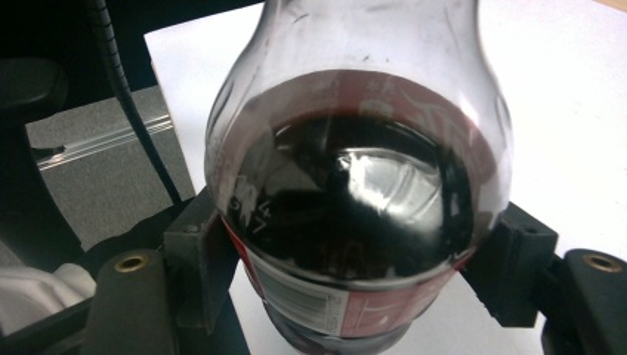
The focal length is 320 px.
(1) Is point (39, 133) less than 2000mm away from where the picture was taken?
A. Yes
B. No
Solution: A
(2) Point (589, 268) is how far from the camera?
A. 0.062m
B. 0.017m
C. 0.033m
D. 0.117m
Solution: A
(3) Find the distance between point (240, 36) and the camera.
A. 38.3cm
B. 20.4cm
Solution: A
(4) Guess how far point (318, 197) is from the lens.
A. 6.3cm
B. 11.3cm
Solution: A
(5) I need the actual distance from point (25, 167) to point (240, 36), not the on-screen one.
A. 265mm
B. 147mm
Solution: A
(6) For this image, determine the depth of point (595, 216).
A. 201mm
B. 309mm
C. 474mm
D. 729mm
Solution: A
